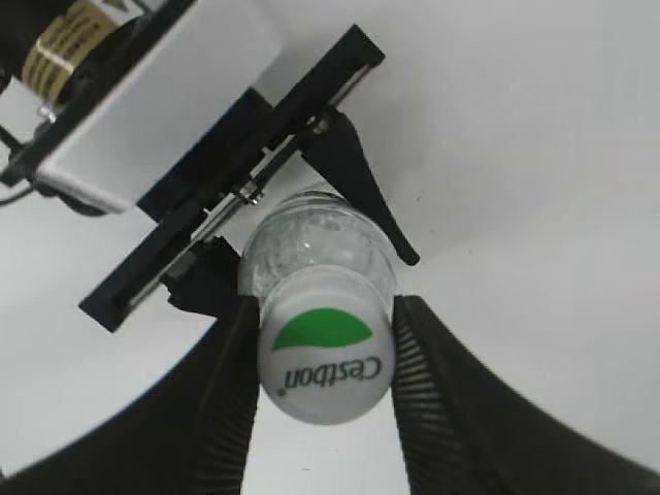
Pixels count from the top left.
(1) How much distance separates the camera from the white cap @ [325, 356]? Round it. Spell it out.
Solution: Ten centimetres.
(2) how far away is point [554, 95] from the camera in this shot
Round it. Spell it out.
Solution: Twenty-seven centimetres.
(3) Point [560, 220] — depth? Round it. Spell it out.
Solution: Twenty-eight centimetres.
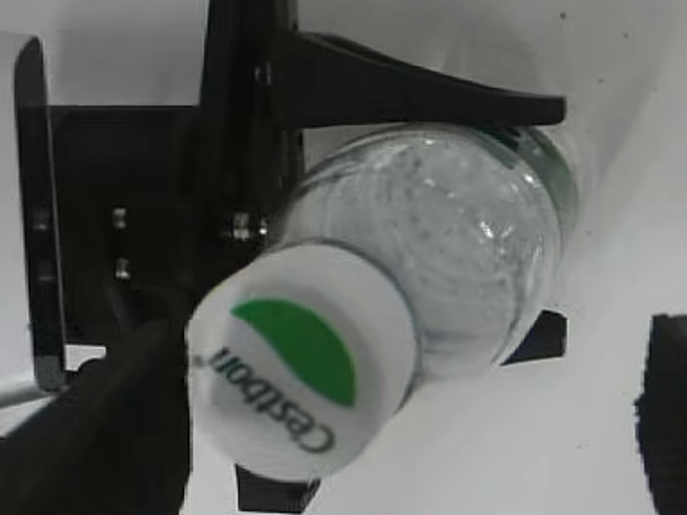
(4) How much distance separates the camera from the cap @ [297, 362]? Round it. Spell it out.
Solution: Twelve centimetres.
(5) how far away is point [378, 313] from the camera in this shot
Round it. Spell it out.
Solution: Twelve centimetres.
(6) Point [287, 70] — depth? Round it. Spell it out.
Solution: Twenty-one centimetres.
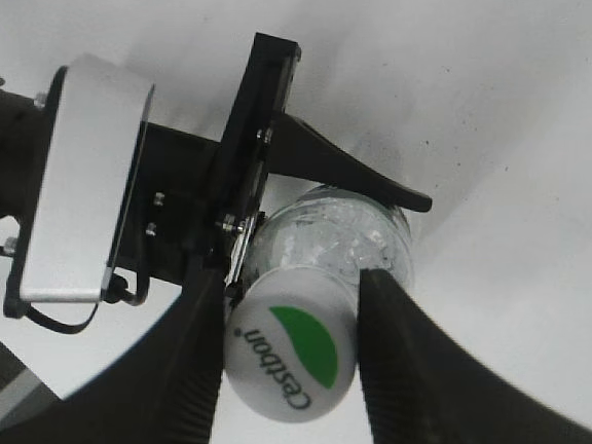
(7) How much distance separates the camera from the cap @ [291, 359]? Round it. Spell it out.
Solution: Eleven centimetres.
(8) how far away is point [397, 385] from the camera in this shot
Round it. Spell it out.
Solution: Nine centimetres.
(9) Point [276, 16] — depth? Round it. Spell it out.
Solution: Twenty-seven centimetres.
